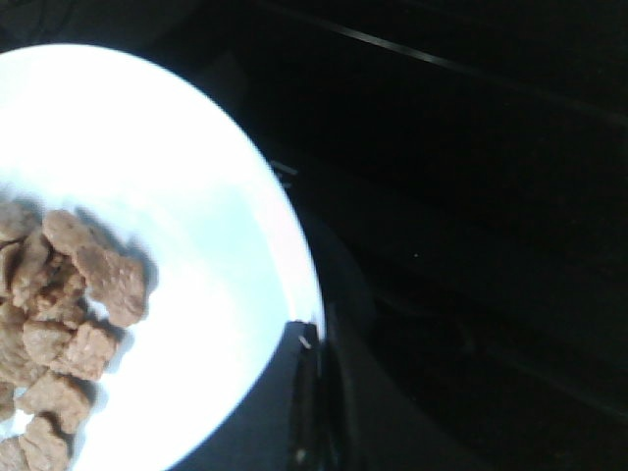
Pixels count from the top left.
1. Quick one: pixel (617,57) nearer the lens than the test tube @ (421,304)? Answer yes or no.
test tube not found
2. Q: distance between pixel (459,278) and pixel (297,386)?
0.109m
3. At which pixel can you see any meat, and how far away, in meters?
(69,305), 0.163m
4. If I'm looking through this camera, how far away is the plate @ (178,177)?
0.150m
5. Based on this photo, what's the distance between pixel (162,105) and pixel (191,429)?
0.099m
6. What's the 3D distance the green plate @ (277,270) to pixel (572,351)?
no green plate visible
